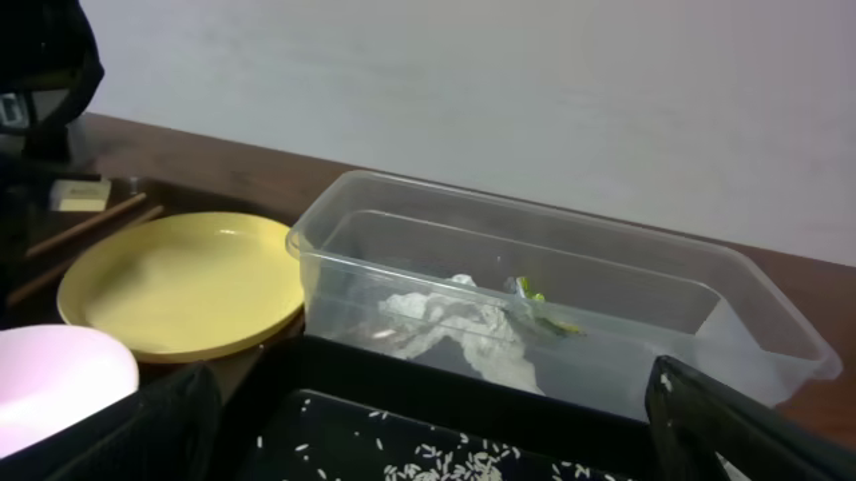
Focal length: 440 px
Question: The black tray located at column 331, row 396 sits on which side of the fingers, left or right? Answer in JSON.
Answer: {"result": "left"}

Question: How far forward must the end effector still travel before its fingertips draw level with the black tray located at column 331, row 396? I need it in inches. Answer in JSON.
Answer: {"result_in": 5.6}

Question: how far the yellow plate located at column 185, row 285 from gripper fingers
I need it in inches. Answer in JSON.
Answer: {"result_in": 12.7}

